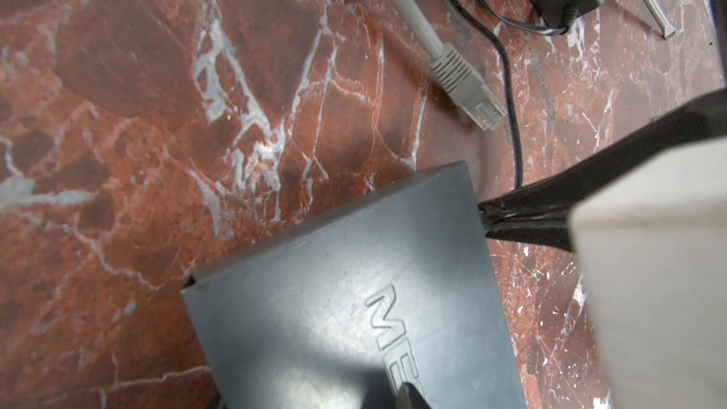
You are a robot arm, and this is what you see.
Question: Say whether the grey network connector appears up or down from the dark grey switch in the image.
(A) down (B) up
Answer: (B)

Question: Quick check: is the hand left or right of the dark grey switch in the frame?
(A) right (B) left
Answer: (B)

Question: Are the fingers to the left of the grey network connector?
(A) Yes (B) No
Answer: (A)

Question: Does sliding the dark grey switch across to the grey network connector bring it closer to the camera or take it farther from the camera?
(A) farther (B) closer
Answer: (A)

